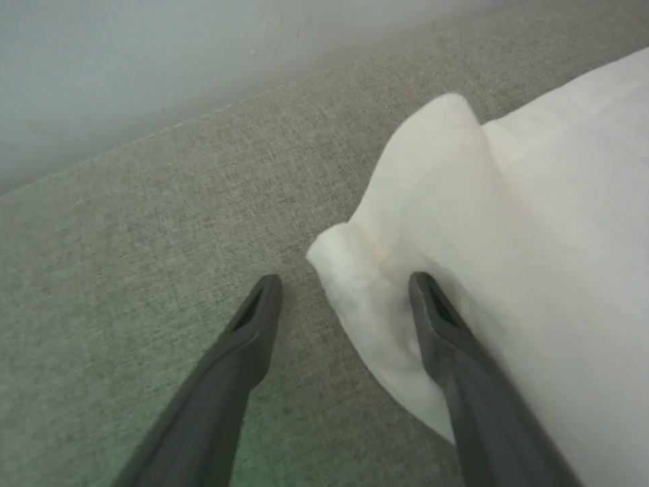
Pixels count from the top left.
Operator: am i right that point x=303, y=457 is further from camera than point x=116, y=113
True or false?
Robot: false
Operator: am i right that point x=103, y=261 is further from camera than point x=496, y=421
True or false?
Robot: true
Operator: am i right that point x=195, y=79 is further from camera than point x=441, y=358
True or false?
Robot: true
Operator: Give me the depth of point x=153, y=90. Spell it out.
Robot: nine inches
Operator: Estimate how far point x=103, y=261 lies from point x=496, y=421 in the physical scene. Spell it out.
Robot: five inches
